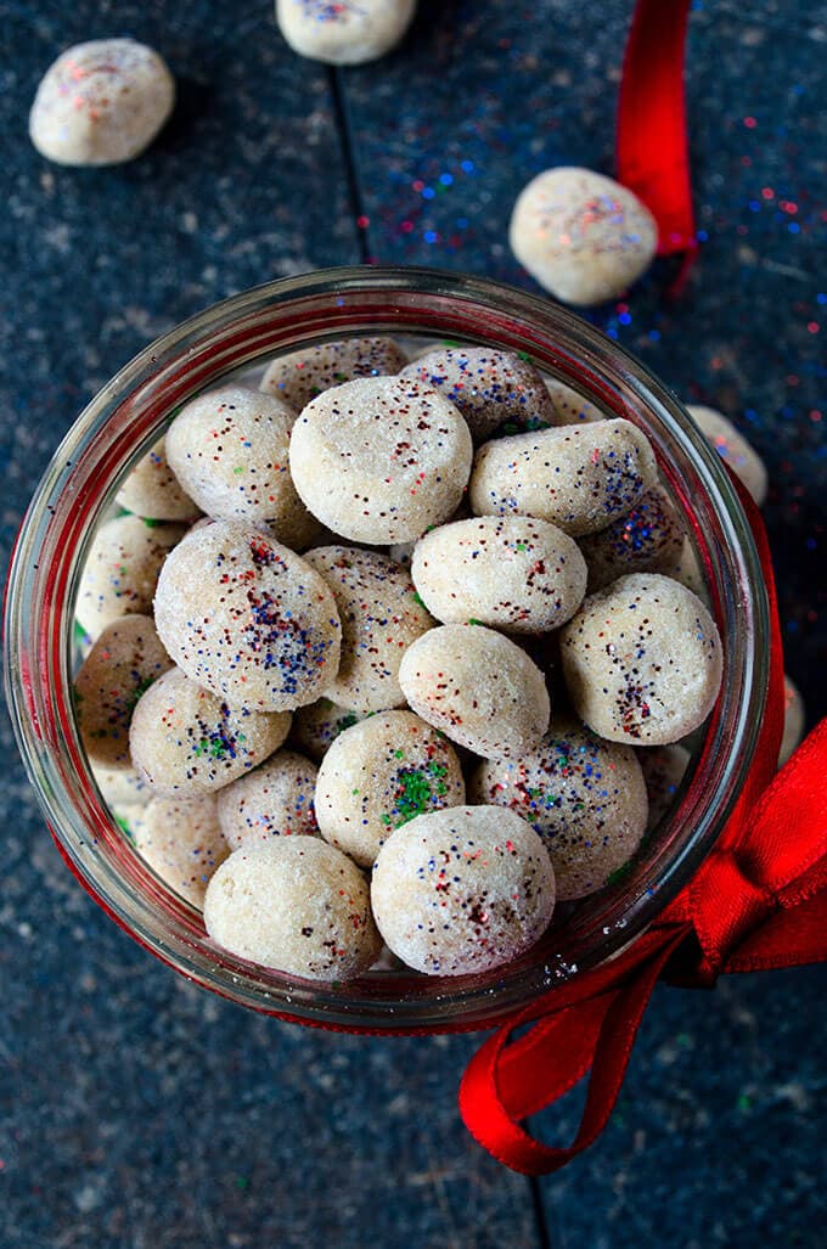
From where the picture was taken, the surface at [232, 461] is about 27.3 centimeters away.
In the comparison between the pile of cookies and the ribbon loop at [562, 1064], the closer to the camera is the pile of cookies.
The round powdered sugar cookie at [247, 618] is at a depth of 26.3 centimeters.
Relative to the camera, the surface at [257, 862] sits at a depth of 27.0 centimeters.
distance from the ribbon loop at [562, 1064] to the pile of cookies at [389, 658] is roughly 8.6 centimeters
